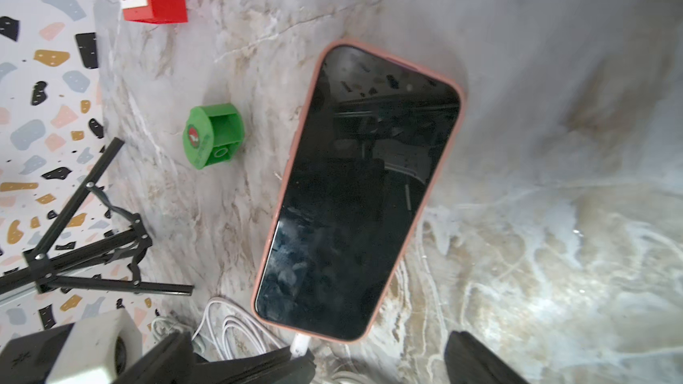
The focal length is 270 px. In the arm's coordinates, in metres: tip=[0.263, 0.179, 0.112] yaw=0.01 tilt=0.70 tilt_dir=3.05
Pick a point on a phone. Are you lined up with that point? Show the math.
Phone: pixel (358, 194)
Going straight down, the gripper lands at: (404, 254)
Error right in the picture ~ -0.022 m
Error up in the picture ~ 0.030 m
Picture right, in the arm's axes = (cos(yaw), sin(yaw)) = (cos(0.01), sin(0.01)) = (1.000, 0.010)
Picture up, in the arm's axes = (-sin(yaw), cos(yaw)) = (-0.010, 1.000)
Move = error right * picture right + error up * picture up = -0.022 * (1.000, 0.010) + 0.030 * (-0.010, 1.000) = (-0.022, 0.030) m
New position = tip + move = (0.263, 0.179) + (-0.022, 0.030) = (0.241, 0.209) m
Distance to move = sqrt((-0.022)**2 + 0.030**2) = 0.037 m
Lined up (within 0.02 m)? 0.037 >= 0.02, so no
